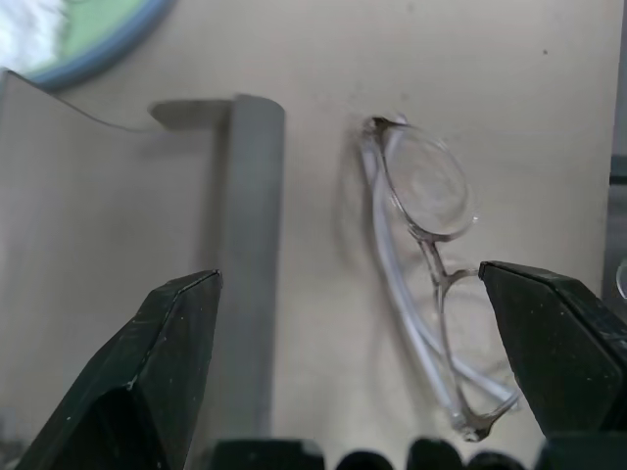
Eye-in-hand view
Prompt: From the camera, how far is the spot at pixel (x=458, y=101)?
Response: It's roughly 17.1 cm from the lens.

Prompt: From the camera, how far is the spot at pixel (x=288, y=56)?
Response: It's roughly 17.7 cm from the lens.

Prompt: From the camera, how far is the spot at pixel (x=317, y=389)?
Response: It's roughly 15.6 cm from the lens.

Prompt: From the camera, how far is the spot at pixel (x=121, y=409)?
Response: It's roughly 5.8 cm from the lens.

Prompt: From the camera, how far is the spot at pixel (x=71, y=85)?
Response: It's roughly 18.1 cm from the lens.

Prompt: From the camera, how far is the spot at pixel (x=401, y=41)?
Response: It's roughly 17.9 cm from the lens.

